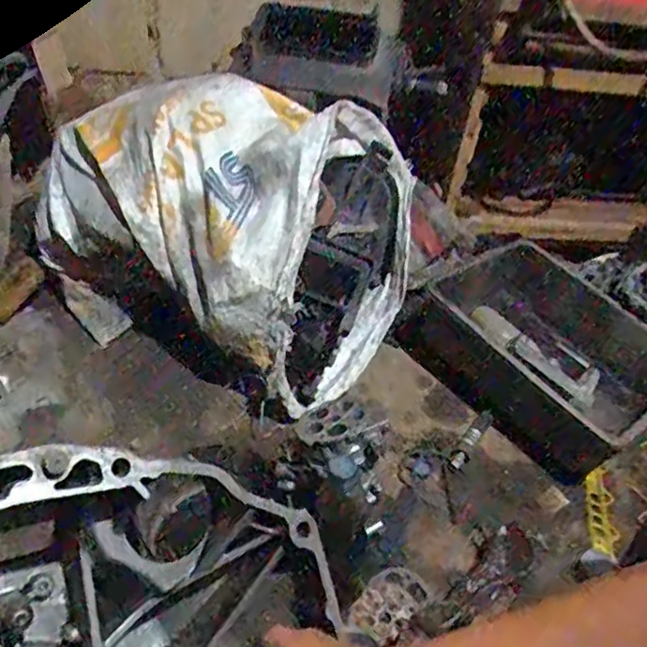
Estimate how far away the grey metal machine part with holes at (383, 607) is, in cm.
82.6
